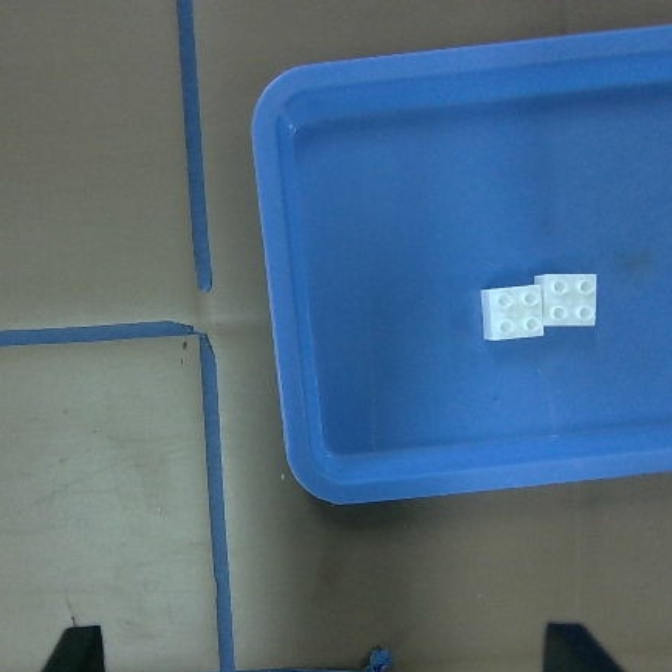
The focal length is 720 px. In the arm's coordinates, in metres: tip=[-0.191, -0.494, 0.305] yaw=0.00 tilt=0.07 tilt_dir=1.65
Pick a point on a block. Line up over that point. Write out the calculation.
Block: pixel (510, 308)
Spot straight below the gripper: (298, 446)
Offset right in the picture ≈ 0.132 m
Offset up in the picture ≈ 0.083 m
Picture right, in the arm's axes = (cos(yaw), sin(yaw)) = (cos(0.00), sin(0.00)) = (1.000, 0.000)
Picture up, in the arm's axes = (-sin(yaw), cos(yaw)) = (0.000, 1.000)
Move = offset right × picture right + offset up × picture up = 0.132 × (1.000, 0.000) + 0.083 × (0.000, 1.000) = (0.132, 0.083) m
New position = tip + move = (-0.191, -0.494) + (0.132, 0.083) = (-0.059, -0.411) m
Length of the move = √(0.132² + 0.083²) = 0.156 m
Lined up to begin with (within 0.02 m)? 0.156 ≥ 0.02, so no
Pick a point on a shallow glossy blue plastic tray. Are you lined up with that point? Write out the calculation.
Shallow glossy blue plastic tray: pixel (428, 178)
Spot straight below the gripper: (298, 446)
Offset right in the picture ≈ 0.085 m
Offset up in the picture ≈ 0.168 m
Picture right, in the arm's axes = (cos(yaw), sin(yaw)) = (cos(0.00), sin(0.00)) = (1.000, 0.000)
Picture up, in the arm's axes = (-sin(yaw), cos(yaw)) = (0.000, 1.000)
Move = offset right × picture right + offset up × picture up = 0.085 × (1.000, 0.000) + 0.168 × (0.000, 1.000) = (0.085, 0.168) m
New position = tip + move = (-0.191, -0.494) + (0.085, 0.168) = (-0.106, -0.326) m
Length of the move = √(0.085² + 0.168²) = 0.188 m
Lined up (within 0.02 m)? 0.188 ≥ 0.02, so no
